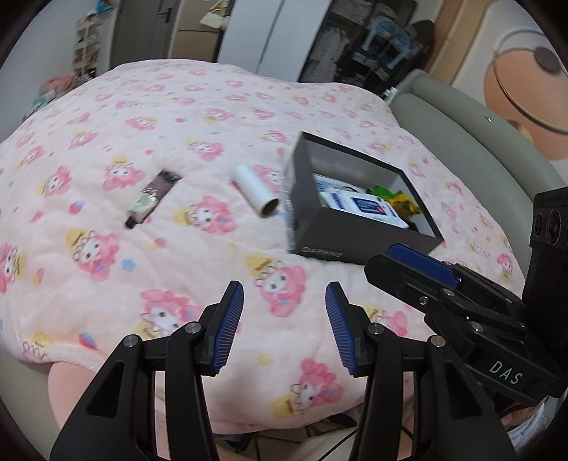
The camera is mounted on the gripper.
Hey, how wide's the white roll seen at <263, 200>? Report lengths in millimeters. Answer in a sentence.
A grasp on the white roll seen at <263, 200> requires a jaw opening of about 41 millimeters.
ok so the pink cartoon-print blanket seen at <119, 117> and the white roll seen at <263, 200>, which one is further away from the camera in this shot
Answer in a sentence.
Between the white roll seen at <263, 200> and the pink cartoon-print blanket seen at <119, 117>, the one that lies farther from the camera is the pink cartoon-print blanket.
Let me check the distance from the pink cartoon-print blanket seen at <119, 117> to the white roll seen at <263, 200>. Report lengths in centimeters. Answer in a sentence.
The straight-line distance between the pink cartoon-print blanket seen at <119, 117> and the white roll seen at <263, 200> is 49.6 centimeters.
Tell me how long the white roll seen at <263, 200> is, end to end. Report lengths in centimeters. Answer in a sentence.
The estimated length of the white roll seen at <263, 200> is 10.5 centimeters.
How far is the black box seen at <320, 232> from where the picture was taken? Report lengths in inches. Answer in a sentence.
From where the picture was taken, the black box seen at <320, 232> is about 12.4 inches away.
